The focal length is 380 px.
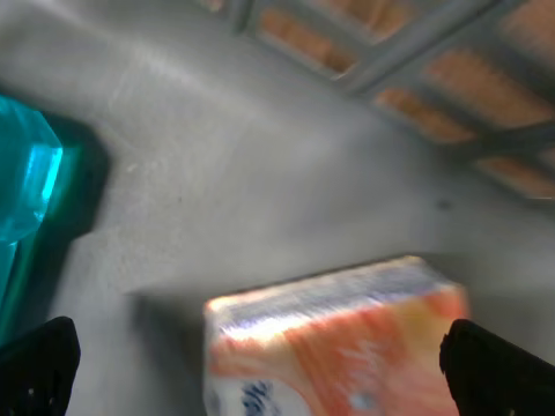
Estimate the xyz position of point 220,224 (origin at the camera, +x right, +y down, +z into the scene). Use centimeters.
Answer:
(-1.8, 0.5, 11.9)

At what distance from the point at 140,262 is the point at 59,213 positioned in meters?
0.029

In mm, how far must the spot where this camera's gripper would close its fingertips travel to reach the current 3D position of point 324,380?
25

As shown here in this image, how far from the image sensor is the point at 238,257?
0.397ft

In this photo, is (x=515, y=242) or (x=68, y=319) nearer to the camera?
(x=68, y=319)

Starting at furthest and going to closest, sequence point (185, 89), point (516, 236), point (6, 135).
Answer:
point (516, 236) > point (185, 89) > point (6, 135)

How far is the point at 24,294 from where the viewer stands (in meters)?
0.109

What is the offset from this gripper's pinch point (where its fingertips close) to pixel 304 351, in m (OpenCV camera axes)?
(0.013, 0.005, 0.008)

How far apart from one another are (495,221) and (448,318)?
1.80 inches

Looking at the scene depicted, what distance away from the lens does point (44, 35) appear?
10.4 centimetres

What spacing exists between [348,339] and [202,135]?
0.241 feet

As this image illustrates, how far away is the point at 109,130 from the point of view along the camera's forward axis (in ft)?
0.361

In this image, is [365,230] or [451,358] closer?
[451,358]

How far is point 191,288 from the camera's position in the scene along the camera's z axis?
0.120 m

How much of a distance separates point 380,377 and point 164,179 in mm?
86

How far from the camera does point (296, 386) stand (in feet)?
0.337

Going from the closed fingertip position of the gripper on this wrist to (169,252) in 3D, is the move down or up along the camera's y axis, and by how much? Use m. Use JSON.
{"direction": "up", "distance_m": 0.020}

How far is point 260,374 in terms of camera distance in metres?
0.101

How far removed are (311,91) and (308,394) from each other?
3.44 inches

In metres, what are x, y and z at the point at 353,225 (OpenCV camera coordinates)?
(0.025, 0.006, 0.127)

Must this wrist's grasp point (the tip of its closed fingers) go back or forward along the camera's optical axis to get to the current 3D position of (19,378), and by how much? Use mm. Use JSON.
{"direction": "back", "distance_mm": 25}

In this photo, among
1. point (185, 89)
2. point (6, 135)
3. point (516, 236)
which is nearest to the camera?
point (6, 135)

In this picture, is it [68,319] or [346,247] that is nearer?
[68,319]

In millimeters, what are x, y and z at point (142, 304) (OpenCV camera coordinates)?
(-43, 31, 118)

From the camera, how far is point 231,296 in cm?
12.2

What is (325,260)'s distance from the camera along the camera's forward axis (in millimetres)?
126
